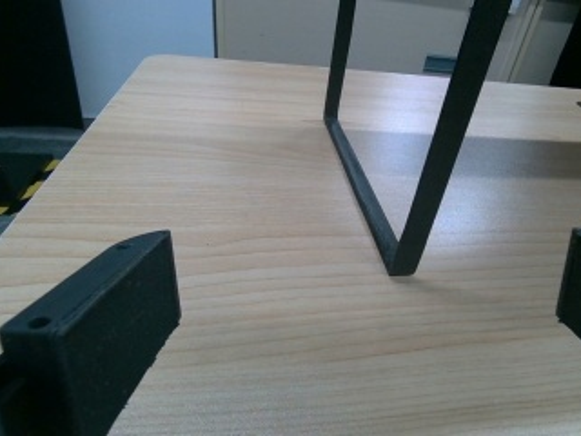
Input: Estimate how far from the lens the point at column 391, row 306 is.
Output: 0.170 m
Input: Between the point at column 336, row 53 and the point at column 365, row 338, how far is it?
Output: 0.236 m
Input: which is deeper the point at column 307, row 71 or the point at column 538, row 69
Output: the point at column 538, row 69
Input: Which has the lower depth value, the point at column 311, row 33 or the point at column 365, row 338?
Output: the point at column 365, row 338
